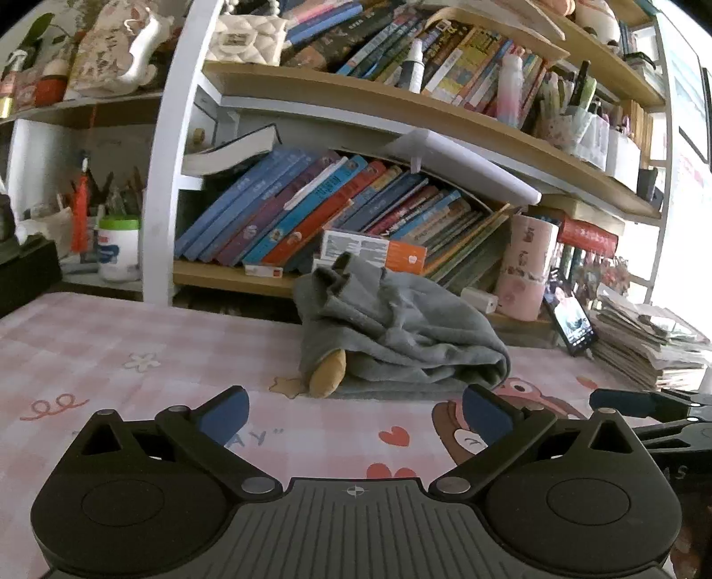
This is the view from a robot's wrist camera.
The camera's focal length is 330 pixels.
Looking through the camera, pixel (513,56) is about thirty-nine centimetres away.
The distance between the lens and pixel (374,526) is five centimetres.
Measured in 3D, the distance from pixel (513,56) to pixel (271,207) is forty-eight centimetres.
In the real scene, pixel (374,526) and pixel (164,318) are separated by thirty-eight centimetres, point to point.
